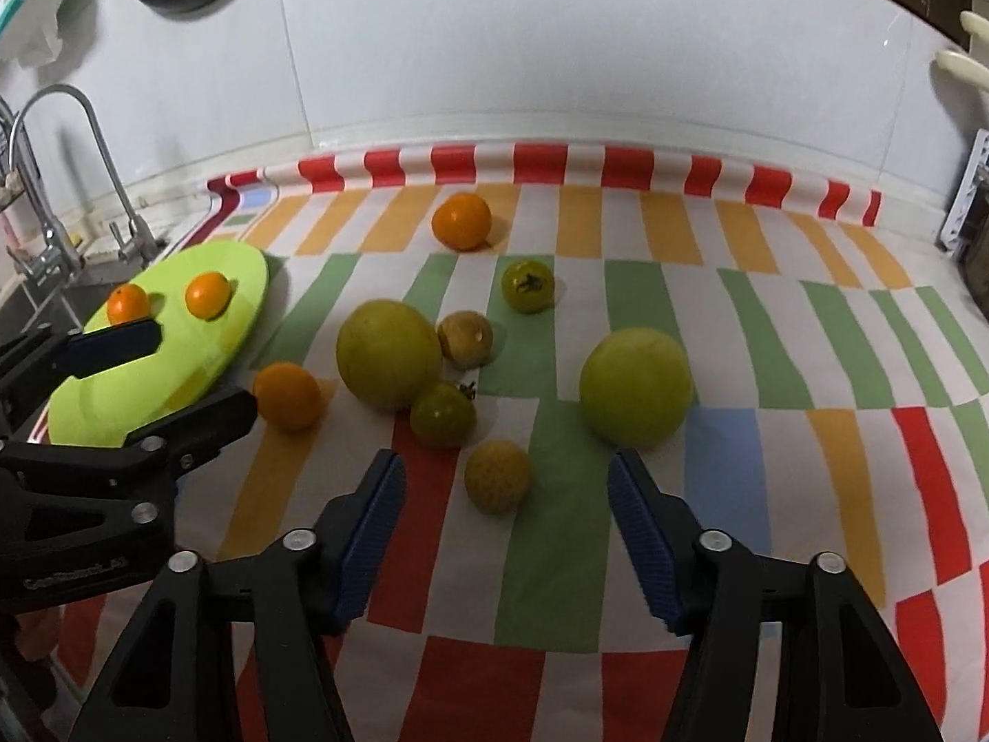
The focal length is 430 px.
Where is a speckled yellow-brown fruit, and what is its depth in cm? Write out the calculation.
Position in the image: (498, 470)
Edge pixels: (464, 477), (531, 477)
Size in pixels = 531 - 464 = 67 px
True size ≈ 2.5 cm
Depth = focal length * true size / size in pixels = 430 * 2.5 / 67 = 16.0 cm
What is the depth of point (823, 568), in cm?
5.8
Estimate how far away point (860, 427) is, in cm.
16.5
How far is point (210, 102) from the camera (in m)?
0.320
